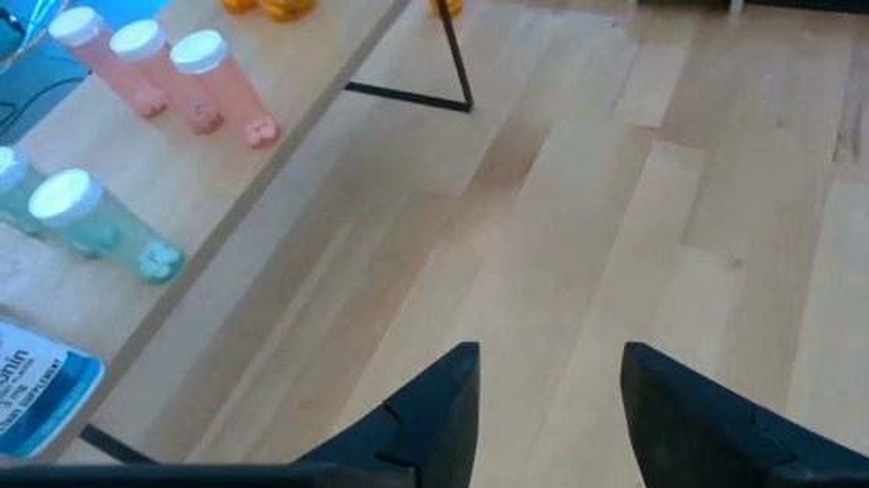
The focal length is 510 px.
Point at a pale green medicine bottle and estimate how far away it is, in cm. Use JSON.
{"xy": [78, 209], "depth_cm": 21.2}
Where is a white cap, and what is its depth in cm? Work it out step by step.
Pixel: (198, 53)
Edge pixels: (175, 65), (223, 40)
Apparent span = √((223 - 175)² + (65 - 40)²) = 54 px
True span ≈ 2.7 cm
Distance from the camera = focal length · true span / apparent span = 510 · 2.7 / 54 = 25.5 cm
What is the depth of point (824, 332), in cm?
34.3
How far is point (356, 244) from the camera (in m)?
0.441
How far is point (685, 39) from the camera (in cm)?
50.4
